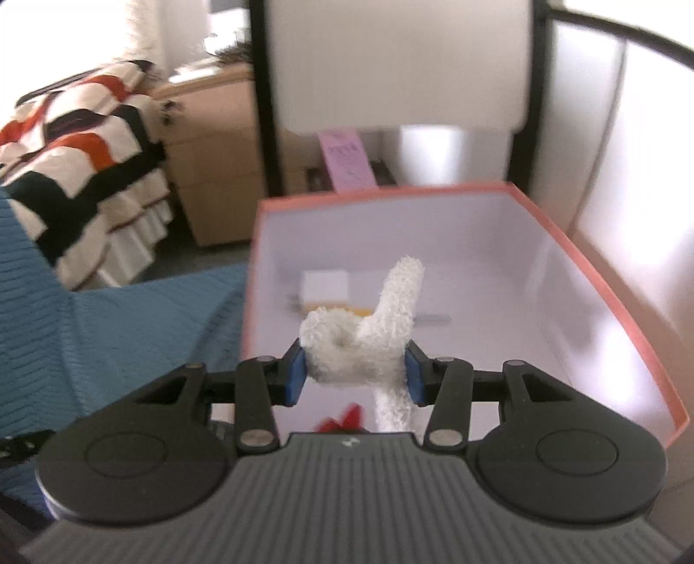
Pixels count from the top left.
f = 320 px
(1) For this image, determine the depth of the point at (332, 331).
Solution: It's 5.2 inches away.
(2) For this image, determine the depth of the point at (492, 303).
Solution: It's 14.4 inches away.
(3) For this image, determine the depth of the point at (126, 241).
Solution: It's 25.7 inches away.
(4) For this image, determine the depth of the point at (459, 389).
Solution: It's 3.0 inches away.
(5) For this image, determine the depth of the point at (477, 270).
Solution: It's 16.1 inches away.
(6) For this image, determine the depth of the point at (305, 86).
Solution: It's 11.1 inches away.
